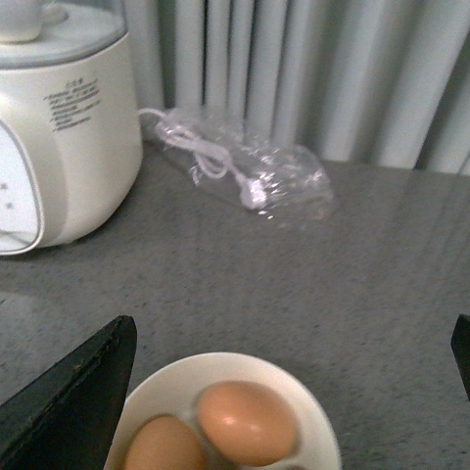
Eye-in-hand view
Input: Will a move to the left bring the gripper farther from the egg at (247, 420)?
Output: No
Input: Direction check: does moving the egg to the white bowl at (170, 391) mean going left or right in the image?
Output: Left
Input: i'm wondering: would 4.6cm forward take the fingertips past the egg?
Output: No
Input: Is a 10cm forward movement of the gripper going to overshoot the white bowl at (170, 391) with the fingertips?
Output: Yes
